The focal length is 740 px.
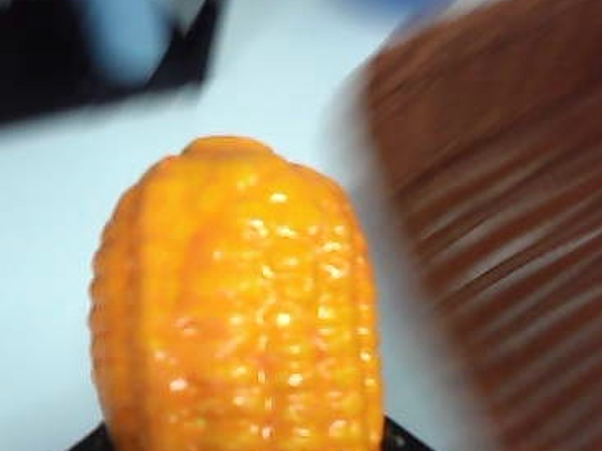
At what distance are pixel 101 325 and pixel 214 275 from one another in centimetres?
2.2

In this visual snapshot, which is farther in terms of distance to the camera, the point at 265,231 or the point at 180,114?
the point at 180,114

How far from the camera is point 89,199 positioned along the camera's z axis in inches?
17.24

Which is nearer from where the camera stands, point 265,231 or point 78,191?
point 265,231

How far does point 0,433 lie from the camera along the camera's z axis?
33.3 centimetres

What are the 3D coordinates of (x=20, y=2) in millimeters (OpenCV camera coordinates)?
(-185, -146, 497)

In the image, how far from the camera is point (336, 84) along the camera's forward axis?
1.877ft

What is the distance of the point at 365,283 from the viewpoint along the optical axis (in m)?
0.118

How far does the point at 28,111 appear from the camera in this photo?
18.04 inches

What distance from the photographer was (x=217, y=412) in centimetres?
9.9

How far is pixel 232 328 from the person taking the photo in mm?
101

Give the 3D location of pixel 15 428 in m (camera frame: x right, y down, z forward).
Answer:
(-0.134, 0.095, 0.336)

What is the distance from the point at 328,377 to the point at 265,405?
0.010 m

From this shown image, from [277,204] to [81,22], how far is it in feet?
1.292

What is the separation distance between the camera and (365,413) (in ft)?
0.360

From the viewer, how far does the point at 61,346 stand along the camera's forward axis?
1.217 feet

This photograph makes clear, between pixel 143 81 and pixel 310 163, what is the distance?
0.123 meters

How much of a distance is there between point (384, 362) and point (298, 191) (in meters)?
0.307

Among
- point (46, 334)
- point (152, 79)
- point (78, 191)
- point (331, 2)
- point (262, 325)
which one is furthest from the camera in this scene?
point (331, 2)

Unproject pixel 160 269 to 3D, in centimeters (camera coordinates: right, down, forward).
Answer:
(-2.0, 0.6, 10.5)

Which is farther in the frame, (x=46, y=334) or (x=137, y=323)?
(x=46, y=334)

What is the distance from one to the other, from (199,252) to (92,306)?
0.074ft

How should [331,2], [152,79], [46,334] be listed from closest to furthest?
[46,334]
[152,79]
[331,2]
